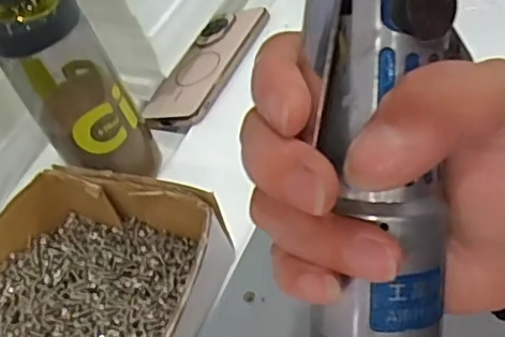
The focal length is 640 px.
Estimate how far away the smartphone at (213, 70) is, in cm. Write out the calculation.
Edge pixels: (250, 8), (160, 129)
Physical size across the view ≈ 15.0 cm
Apparent size = √((250 − 160)² + (129 − 8)²) = 151 px
Depth = focal length × physical size / apparent size = 640 × 15.0 / 151 = 63.6 cm
